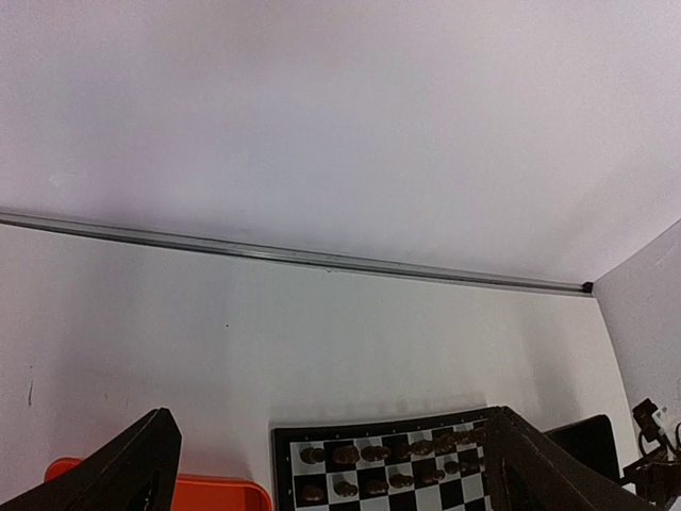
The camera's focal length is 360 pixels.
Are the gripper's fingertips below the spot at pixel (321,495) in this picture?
No.
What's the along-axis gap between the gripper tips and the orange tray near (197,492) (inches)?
Close to 3.1 in.
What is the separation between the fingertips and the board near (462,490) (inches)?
Something like 13.8 in.
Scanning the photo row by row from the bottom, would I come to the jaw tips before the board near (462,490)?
No.
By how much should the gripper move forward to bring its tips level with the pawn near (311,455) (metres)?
0.124 m ahead.
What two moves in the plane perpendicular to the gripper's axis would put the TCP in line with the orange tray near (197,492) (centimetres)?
The gripper should go 11.9 cm to the left and 21.9 cm down.
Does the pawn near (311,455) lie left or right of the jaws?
My answer: left.
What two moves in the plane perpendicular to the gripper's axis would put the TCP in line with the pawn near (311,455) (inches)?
The alignment correction needed for the pawn near (311,455) in gripper coordinates is 0.7 in to the left and 8.2 in down.
